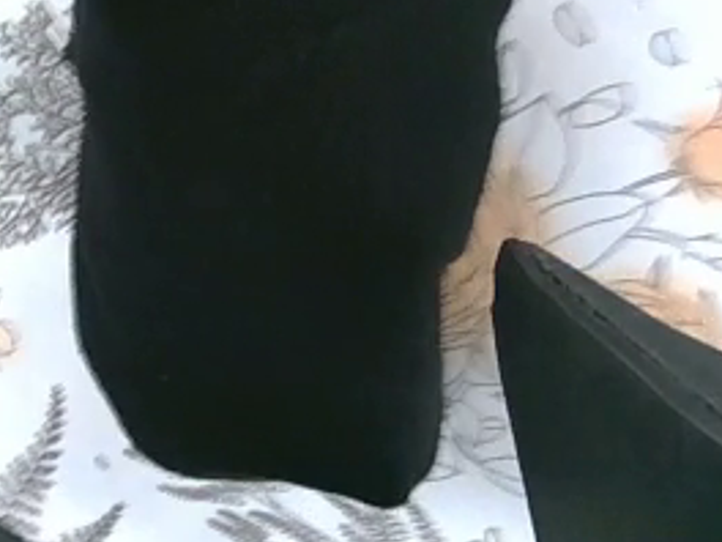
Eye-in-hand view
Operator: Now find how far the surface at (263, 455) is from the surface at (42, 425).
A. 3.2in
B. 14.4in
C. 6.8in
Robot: A
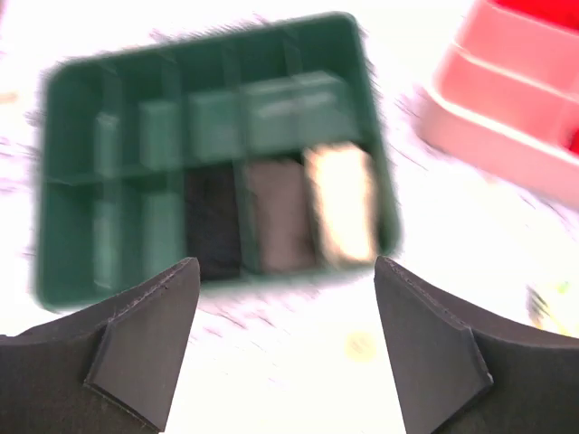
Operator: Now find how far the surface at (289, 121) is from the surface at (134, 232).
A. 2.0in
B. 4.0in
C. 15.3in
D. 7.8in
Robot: D
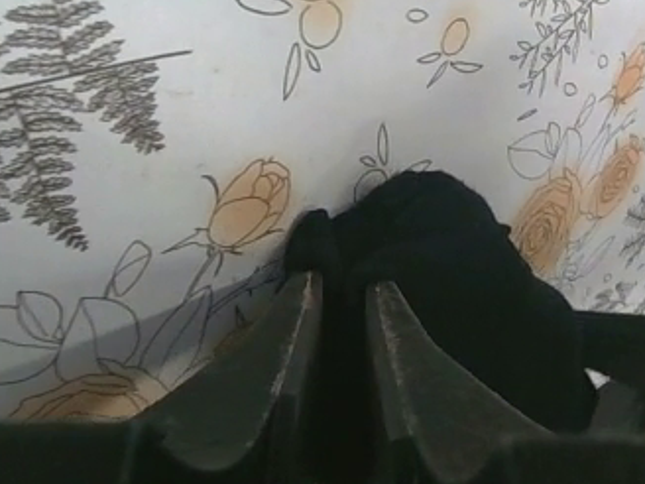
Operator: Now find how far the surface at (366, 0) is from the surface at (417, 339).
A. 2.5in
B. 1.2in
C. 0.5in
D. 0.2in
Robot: A
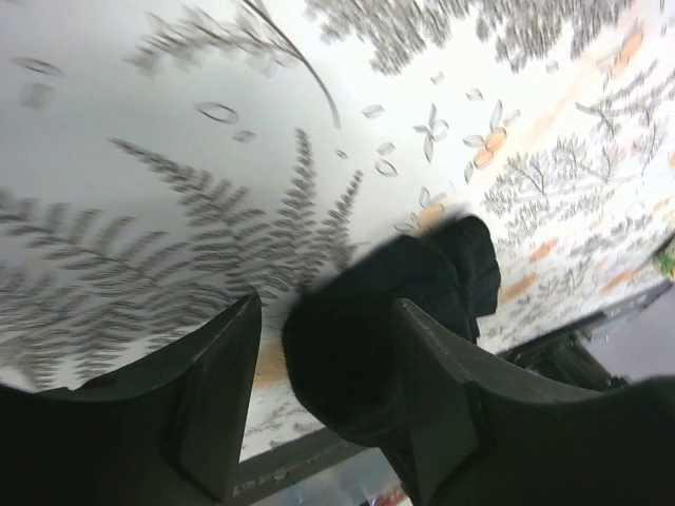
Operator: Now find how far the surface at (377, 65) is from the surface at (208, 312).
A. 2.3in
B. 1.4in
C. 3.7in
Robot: C
